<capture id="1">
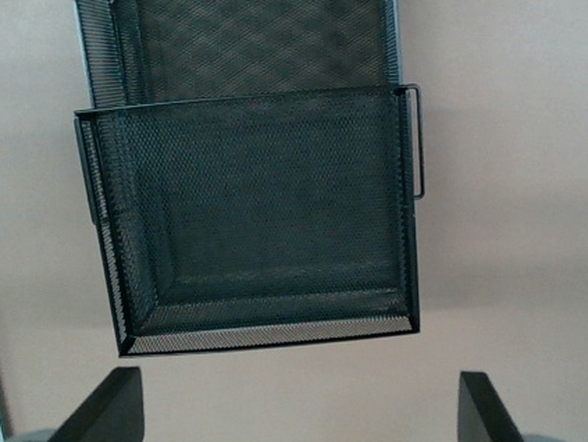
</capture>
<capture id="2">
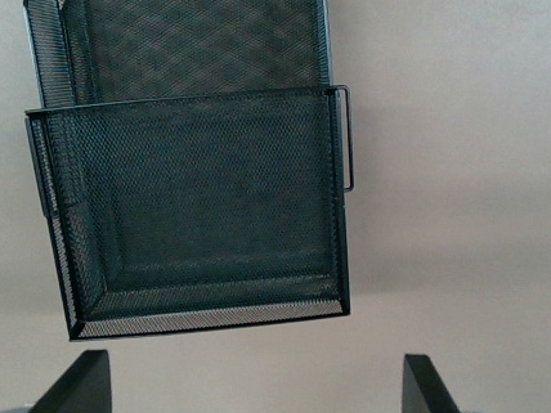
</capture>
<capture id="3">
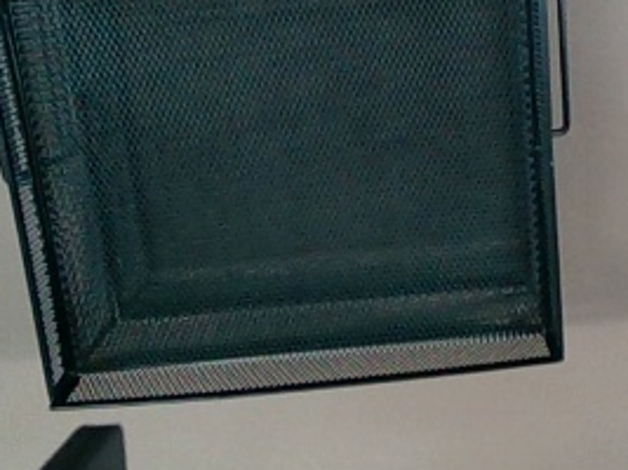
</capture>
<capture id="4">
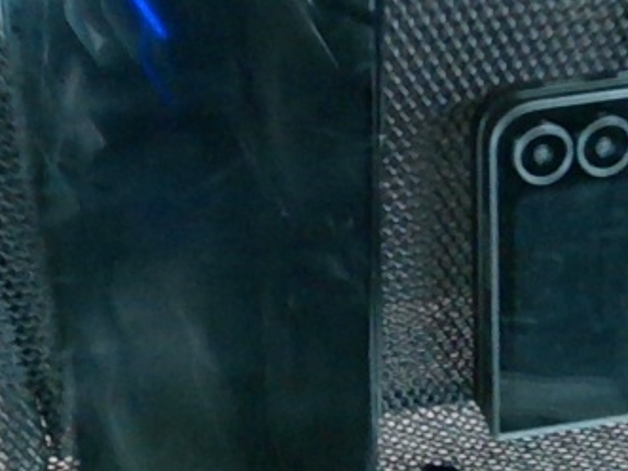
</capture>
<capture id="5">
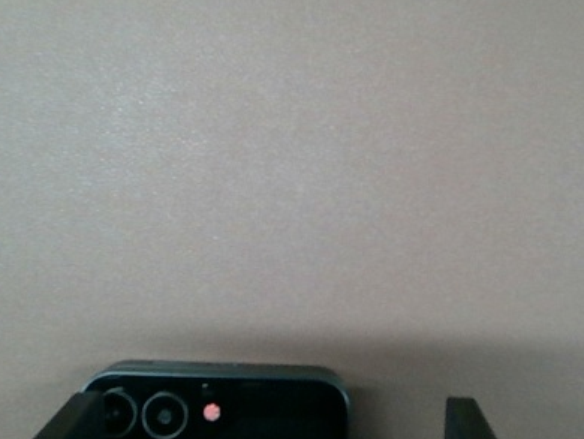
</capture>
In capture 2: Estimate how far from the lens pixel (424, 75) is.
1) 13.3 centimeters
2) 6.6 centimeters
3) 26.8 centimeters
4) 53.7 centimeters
4) 53.7 centimeters
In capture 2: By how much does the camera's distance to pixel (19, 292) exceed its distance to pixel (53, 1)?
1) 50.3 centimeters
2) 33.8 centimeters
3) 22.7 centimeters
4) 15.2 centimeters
4) 15.2 centimeters
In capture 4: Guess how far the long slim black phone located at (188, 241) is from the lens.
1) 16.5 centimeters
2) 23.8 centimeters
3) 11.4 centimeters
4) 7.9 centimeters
1) 16.5 centimeters
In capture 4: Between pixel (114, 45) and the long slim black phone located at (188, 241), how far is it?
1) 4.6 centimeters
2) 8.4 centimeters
1) 4.6 centimeters
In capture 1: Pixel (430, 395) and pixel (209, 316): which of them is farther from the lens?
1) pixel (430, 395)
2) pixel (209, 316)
1) pixel (430, 395)
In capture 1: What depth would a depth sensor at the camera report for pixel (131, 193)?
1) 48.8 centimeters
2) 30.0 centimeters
1) 48.8 centimeters
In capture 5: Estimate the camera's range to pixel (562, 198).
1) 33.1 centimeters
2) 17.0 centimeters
2) 17.0 centimeters
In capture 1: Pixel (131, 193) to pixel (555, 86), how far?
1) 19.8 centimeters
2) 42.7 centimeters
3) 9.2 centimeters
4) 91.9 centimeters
2) 42.7 centimeters
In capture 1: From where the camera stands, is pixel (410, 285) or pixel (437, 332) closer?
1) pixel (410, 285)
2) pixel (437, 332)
1) pixel (410, 285)
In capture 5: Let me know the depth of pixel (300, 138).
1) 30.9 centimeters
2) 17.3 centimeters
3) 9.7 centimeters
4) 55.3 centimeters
2) 17.3 centimeters
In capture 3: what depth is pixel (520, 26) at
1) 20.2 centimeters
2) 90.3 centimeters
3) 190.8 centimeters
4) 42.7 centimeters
4) 42.7 centimeters
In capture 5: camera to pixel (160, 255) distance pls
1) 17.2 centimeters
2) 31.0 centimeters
1) 17.2 centimeters
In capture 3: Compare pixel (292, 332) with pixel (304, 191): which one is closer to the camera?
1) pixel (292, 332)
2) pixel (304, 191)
1) pixel (292, 332)
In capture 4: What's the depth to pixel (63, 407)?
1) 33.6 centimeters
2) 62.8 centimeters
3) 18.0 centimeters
3) 18.0 centimeters
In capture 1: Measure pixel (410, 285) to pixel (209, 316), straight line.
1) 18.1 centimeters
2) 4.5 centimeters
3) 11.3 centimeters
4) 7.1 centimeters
1) 18.1 centimeters
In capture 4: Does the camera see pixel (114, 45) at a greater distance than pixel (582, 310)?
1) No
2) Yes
1) No
